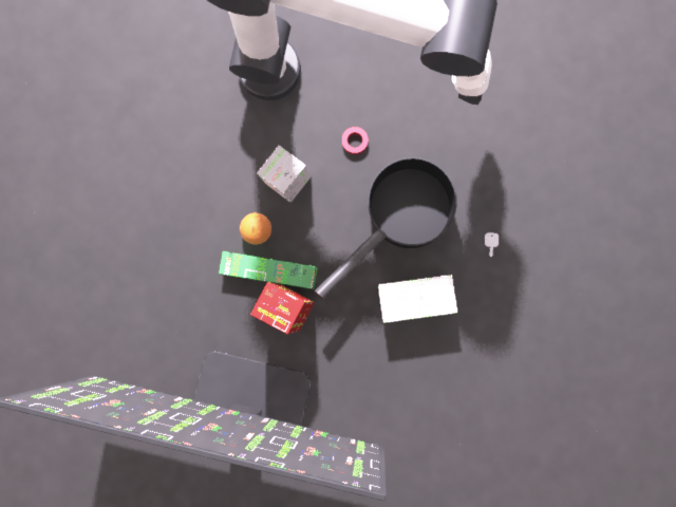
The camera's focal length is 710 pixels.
The camera is separated from the pot near 402,210 by 5 ft.
In the real scene, the pot near 402,210 and the box near 282,308 are separated by 1 ft, point to point.
Of the box near 282,308 and the point at 289,43, the shallower in depth is the box near 282,308.
Relative to the camera, the point at 167,296 sits at a depth of 5 ft.
Measured point to point, the point at 289,43 and the point at 295,381 are 2 ft apart.
The point at 344,117 lies at a distance from the point at 280,379 of about 2 ft.
The point at 295,381 sits 5 ft from the camera.
